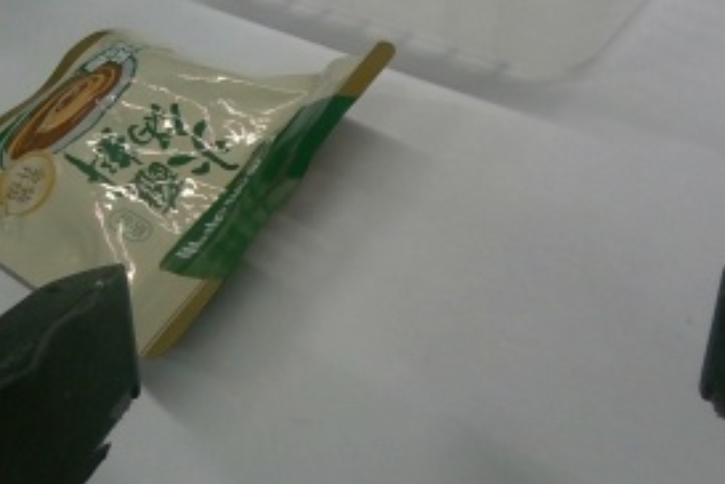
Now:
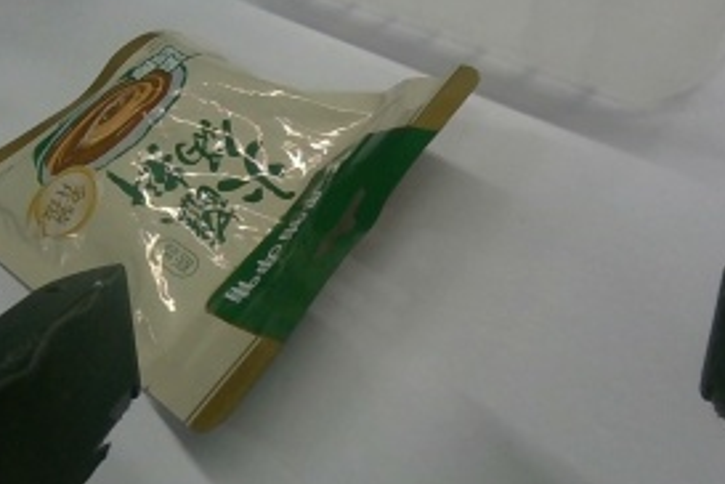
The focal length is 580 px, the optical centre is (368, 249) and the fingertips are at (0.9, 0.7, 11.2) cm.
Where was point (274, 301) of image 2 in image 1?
[218, 254]
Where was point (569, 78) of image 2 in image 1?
[486, 56]
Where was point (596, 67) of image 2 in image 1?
[506, 44]
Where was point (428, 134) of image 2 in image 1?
[347, 102]
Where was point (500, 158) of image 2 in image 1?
[421, 126]
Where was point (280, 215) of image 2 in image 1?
[225, 184]
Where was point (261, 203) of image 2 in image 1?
[208, 175]
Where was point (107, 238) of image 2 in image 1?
[66, 212]
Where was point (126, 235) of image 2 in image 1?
[84, 209]
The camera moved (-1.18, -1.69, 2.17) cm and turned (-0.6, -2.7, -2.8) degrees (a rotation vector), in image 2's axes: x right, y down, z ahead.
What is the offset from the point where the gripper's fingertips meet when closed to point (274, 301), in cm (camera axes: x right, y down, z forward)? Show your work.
Match in image 1: (218, 254)
Lens distortion: small
Corrected for the turn = (218, 254) rotated by (0.6, 2.7, 2.8) degrees = (247, 241)
Shift in y = 241 - 301 = -60 px
Pixels from centre = 241 - 249 = -8 px
Depth = (focal length * move down - pixels from centre * move ahead) / shift = (580 * (-1.69) - (-8) * 2.17) / (-60) = (-980.2 - (-17.36)) / (-60) = -962.84 / (-60) = 16.0 cm
Right of the camera = (x - centre x) * depth / focal length = (274 - 368) * 16.0 / 580 = -2.6 cm
Down from the camera = (y - centre y) * depth / focal length = (301 - 249) * 16.0 / 580 = 1.4 cm
Offset = (right, down, depth) - fingertips = (-2.6, 1.4, 16.0) - (0.9, 0.7, 11.2) = (-3.5, 0.7, 4.8) cm
Between the fingers? no
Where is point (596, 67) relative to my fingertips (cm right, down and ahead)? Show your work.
Match in image 1: (506, 44)
Lens distortion: small
Corrected for the turn = (506, 44) rotated by (0.6, 2.7, 2.8) degrees = (546, 42)
Shift in x = 546 - 596 = -50 px
Pixels from centre = 546 - 368 = 178 px
Depth = (focal length * move right - pixels from centre * move ahead) / shift = (580 * (-1.18) - 178 * 2.17) / (-50) = (-684.4 - 386.26) / (-50) = -1070.66 / (-50) = 21.4 cm
Right of the camera = (x - centre x) * depth / focal length = (596 - 368) * 21.4 / 580 = 8.4 cm
Down from the camera = (y - centre y) * depth / focal length = (67 - 249) * 21.4 / 580 = -6.7 cm
Offset = (right, down, depth) - fingertips = (8.4, -6.7, 21.4) - (0.9, 0.7, 11.2) = (7.5, -7.4, 10.2) cm
Between the fingers? no
